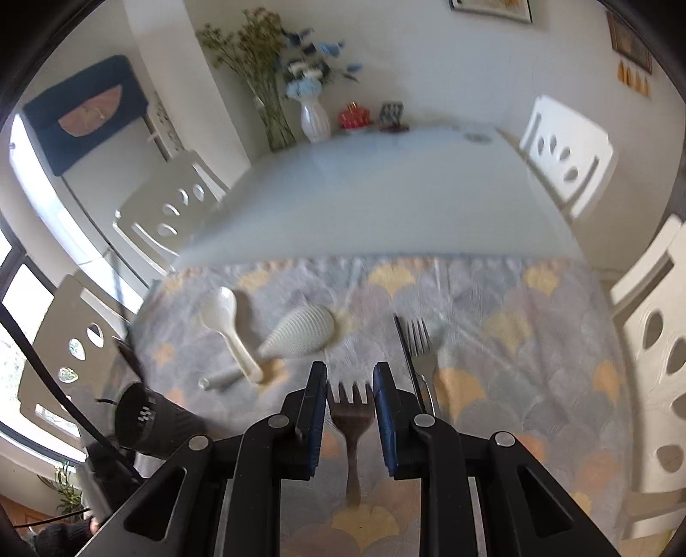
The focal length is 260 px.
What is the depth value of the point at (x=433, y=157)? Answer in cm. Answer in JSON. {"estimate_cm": 50.9}
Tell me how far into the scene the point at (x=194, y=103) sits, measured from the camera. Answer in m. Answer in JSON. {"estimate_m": 0.544}
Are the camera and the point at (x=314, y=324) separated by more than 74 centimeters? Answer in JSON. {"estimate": false}
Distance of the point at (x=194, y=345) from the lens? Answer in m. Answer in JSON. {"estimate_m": 0.322}
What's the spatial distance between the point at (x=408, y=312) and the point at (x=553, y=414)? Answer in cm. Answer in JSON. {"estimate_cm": 19.2}
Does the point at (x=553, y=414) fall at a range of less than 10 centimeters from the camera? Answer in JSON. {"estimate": false}
